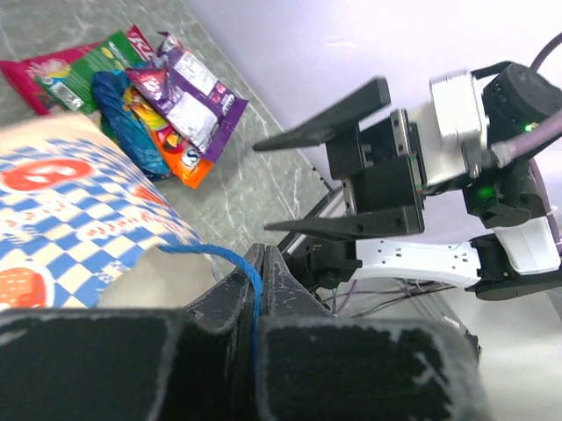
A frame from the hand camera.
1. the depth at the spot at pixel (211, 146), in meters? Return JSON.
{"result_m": 0.516}
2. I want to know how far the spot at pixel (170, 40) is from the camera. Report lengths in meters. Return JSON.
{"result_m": 0.483}
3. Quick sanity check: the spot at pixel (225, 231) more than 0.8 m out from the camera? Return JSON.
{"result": false}
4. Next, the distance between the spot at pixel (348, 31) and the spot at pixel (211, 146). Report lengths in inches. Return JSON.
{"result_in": 14.3}
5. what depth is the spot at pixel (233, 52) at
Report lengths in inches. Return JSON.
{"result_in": 31.5}
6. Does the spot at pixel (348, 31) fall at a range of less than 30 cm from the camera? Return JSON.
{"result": false}
